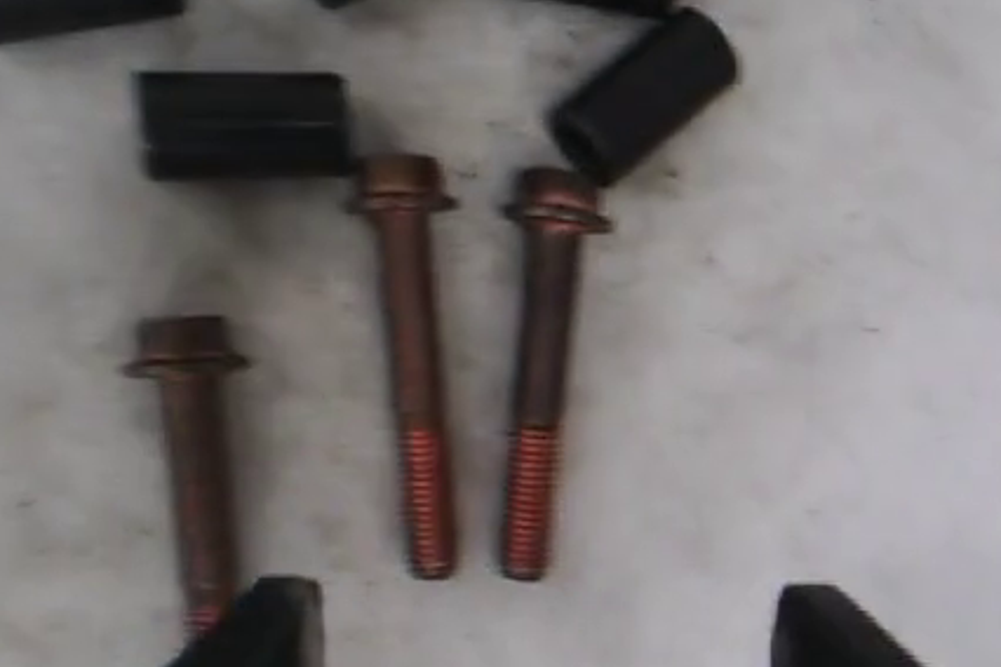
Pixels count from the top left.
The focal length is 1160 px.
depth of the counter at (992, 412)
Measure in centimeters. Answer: About 24.1 cm
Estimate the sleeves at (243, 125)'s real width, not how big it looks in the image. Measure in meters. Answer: About 0.017 m
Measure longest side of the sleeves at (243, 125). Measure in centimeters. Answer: About 3.3 cm
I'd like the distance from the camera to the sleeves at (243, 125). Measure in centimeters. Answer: About 19.0 cm
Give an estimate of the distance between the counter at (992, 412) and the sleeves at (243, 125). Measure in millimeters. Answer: About 160 mm
